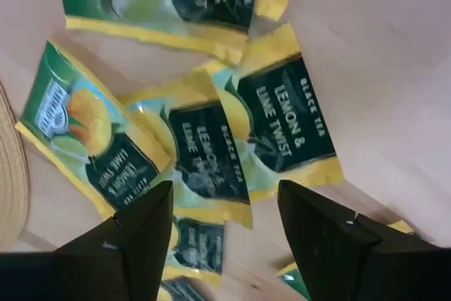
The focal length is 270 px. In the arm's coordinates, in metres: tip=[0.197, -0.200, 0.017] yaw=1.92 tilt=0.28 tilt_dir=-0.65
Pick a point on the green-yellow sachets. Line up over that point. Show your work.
Green-yellow sachets: at (207, 155)
Where the gripper would land: (239, 171)
Gap right in the image: about -0.016 m
Gap up in the image: about 0.007 m
Image right, in the arm's axes = (cos(yaw), sin(yaw)) = (cos(1.92), sin(1.92)) = (-0.342, 0.940)
Image up, in the arm's axes = (-sin(yaw), cos(yaw)) = (-0.940, -0.342)
Move = gap right * image right + gap up * image up = -0.016 * (-0.342, 0.940) + 0.007 * (-0.940, -0.342) = (-0.001, -0.017) m
Target = tip + move = (0.197, -0.200) + (-0.001, -0.017) = (0.196, -0.217) m
Length of the move = sqrt((-0.001)^2 + (-0.017)^2) = 0.017 m
Lined up already (within 0.02 m)? 0.017 < 0.02, so yes
